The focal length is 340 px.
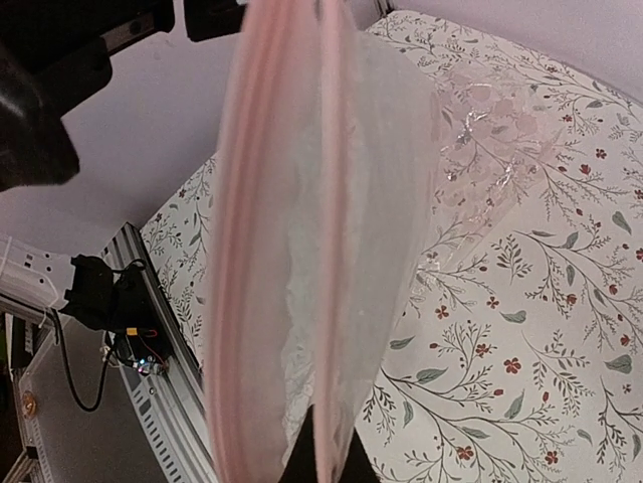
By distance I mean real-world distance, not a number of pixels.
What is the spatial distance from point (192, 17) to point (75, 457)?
687 millimetres

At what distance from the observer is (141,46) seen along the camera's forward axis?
441mm

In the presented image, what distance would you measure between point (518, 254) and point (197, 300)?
417 mm

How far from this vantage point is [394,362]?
33.1cm

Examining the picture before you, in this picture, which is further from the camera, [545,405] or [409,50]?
[409,50]

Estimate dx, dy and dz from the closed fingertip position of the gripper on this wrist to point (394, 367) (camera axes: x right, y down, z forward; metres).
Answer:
(0.071, 0.078, 0.234)

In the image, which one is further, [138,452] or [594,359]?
[138,452]

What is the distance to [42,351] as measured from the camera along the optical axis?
0.562 m

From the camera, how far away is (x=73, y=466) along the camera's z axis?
16.06 inches

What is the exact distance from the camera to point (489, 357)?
11.66 inches

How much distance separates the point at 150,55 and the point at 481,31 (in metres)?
0.581

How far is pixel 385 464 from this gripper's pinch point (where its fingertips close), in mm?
263

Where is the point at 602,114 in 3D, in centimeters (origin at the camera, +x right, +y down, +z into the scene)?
(39.4, -17.7, 34.8)

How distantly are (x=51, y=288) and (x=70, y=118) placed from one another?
30.0 cm

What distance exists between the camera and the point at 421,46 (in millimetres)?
528

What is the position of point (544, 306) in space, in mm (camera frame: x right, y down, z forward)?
(225, 68, 295)

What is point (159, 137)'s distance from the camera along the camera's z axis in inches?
21.92

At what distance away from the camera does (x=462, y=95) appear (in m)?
0.448

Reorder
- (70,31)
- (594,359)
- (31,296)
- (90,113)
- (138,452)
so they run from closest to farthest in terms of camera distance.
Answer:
(70,31), (594,359), (31,296), (138,452), (90,113)

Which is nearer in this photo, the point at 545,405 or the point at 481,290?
the point at 545,405

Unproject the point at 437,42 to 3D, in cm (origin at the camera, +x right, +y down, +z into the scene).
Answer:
(20.5, -35.2, 52.0)

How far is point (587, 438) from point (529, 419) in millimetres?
68

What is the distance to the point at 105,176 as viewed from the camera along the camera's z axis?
53.5 cm

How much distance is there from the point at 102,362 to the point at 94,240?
25.1 cm

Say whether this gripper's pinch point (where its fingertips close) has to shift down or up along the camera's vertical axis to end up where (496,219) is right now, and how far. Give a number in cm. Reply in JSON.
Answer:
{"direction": "up", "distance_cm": 7.5}

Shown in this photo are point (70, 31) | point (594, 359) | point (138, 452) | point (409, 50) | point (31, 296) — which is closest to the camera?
point (70, 31)

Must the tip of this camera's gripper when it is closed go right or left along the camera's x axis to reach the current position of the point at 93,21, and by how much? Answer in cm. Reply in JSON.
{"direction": "left", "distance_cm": 8.6}
